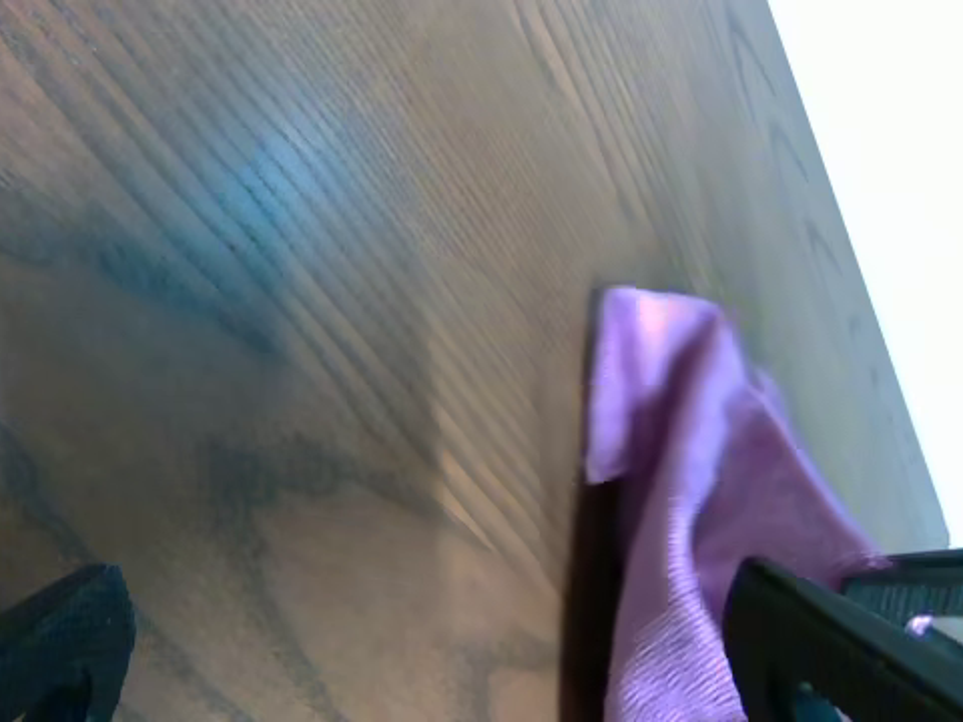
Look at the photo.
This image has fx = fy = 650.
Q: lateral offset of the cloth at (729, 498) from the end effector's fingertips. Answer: right: 13.2cm
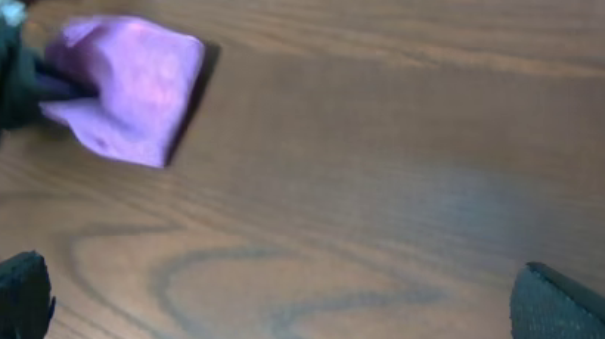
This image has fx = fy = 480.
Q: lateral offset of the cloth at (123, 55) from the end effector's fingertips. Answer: left: 14.4cm
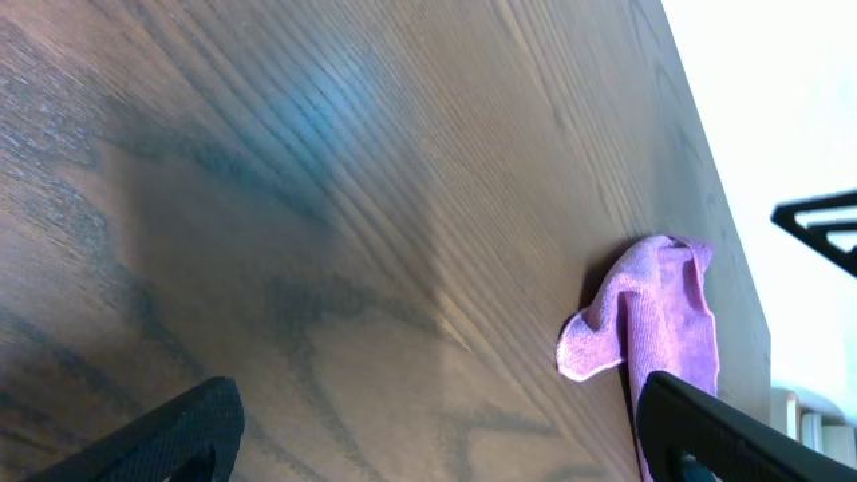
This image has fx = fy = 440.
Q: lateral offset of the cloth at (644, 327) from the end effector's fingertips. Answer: right: 17.1cm
